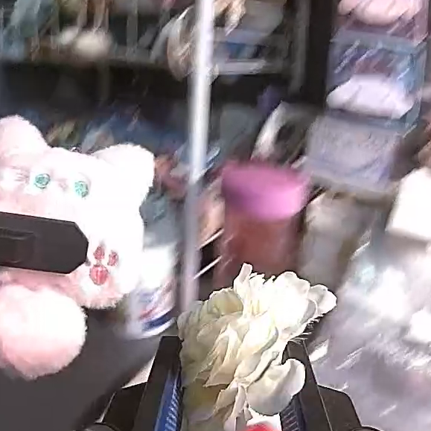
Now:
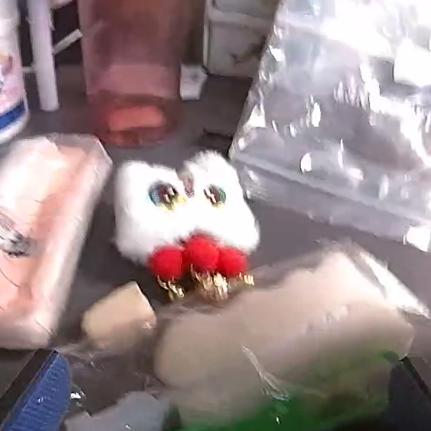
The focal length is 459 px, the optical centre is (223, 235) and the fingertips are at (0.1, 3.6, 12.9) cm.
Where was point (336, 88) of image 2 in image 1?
[369, 342]
